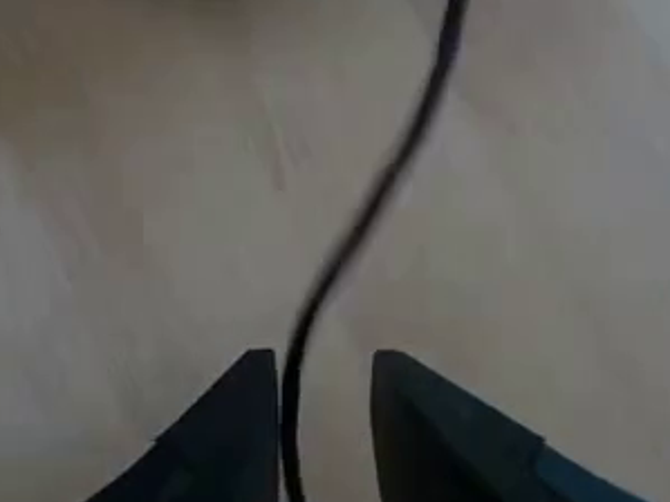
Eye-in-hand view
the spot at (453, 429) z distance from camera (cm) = 7.9
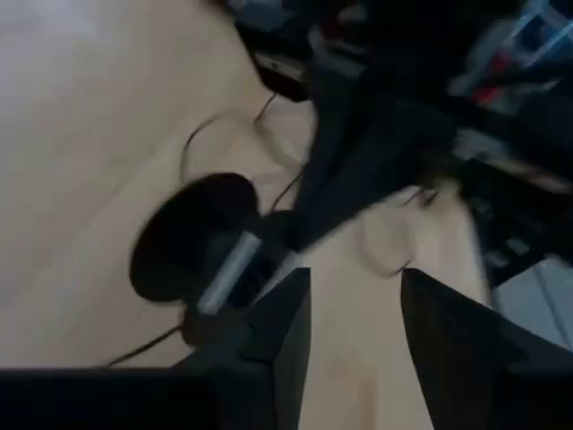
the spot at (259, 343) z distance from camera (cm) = 6.5
